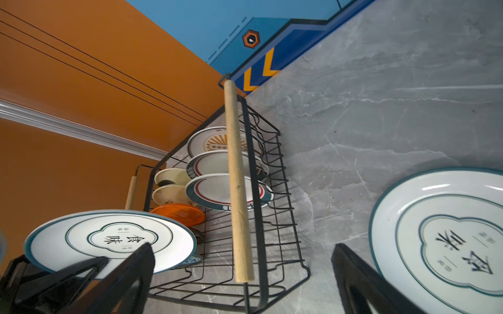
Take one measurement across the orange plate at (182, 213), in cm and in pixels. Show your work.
True size ≈ 12.8 cm
Endpoints: (162, 205), (203, 221)
Size in pixels = sqrt((203 - 162)^2 + (221 - 205)^2) = 44 px
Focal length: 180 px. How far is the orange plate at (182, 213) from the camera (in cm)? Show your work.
Distance = focal length * true size / size in pixels = 180 * 12.8 / 44 = 52.4 cm
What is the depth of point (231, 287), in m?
0.41
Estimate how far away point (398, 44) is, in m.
0.31
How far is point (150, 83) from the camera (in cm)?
56.3
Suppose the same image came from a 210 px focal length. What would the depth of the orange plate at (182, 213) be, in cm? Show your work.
Distance = focal length * true size / size in pixels = 210 * 12.8 / 44 = 61.1 cm
